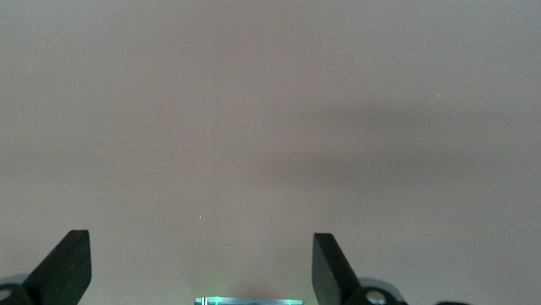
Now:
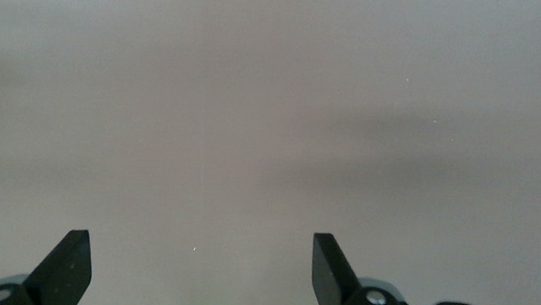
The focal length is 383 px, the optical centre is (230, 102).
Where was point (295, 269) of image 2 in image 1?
[297, 238]
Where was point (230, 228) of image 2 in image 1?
[235, 197]
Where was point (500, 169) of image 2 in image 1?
[499, 143]
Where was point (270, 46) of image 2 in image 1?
[279, 18]
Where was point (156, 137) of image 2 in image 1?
[164, 107]
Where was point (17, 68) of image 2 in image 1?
[26, 35]
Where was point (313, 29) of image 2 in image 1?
[323, 1]
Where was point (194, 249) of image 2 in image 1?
[200, 217]
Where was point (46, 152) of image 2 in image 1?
[55, 120]
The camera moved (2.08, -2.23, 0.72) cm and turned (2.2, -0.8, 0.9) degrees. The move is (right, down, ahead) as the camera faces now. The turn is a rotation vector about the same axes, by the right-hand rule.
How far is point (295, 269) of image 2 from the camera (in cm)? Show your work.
Same point in image 1: (297, 238)
Lens distortion: small
With the camera's turn undone = (297, 238) rotated by (-2.2, 0.8, -0.9) degrees = (306, 254)
Disparity in y = 254 − 269 = -15 px
Pixels from centre = 254 − 102 = 152 px
Depth = (focal length × move down − pixels from centre × move ahead) ÷ disparity = (383 × (-2.23) − 152 × 0.72) ÷ (-15) = (-854.09 − 109.44) ÷ (-15) = -963.53 ÷ (-15) = 64.2 cm
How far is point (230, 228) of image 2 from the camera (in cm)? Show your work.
Same point in image 1: (235, 197)
Lens distortion: small
With the camera's turn undone = (235, 197) rotated by (-2.2, 0.8, -0.9) degrees = (242, 213)
Disparity in y = 213 − 228 = -15 px
Pixels from centre = 213 − 102 = 111 px
Depth = (focal length × move down − pixels from centre × move ahead) ÷ disparity = (383 × (-2.23) − 111 × 0.72) ÷ (-15) = (-854.09 − 79.92) ÷ (-15) = -934.01 ÷ (-15) = 62.3 cm
